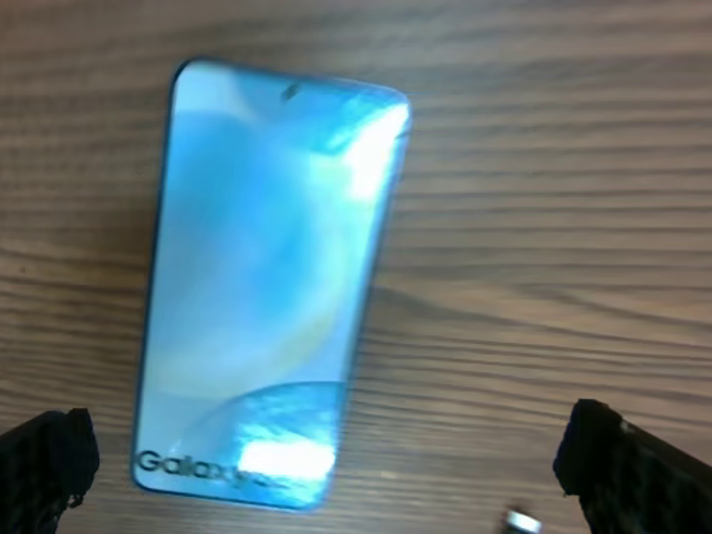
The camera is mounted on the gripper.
Between the spot at [703, 494] and the spot at [444, 190], the more distant from the lens is the spot at [444, 190].
Between the spot at [640, 224] and the spot at [205, 34], the more distant from the lens is the spot at [640, 224].
Between the spot at [466, 223] and the spot at [512, 457], the more distant from the lens is the spot at [512, 457].
Measured point to point, the spot at [466, 223] and the spot at [205, 34] are 4.3 inches apart.
The z-distance from the camera to the spot at [442, 396] is 7.6 inches.
The straight-line distance between the spot at [640, 224] and the spot at [442, 396] is 3.8 inches.
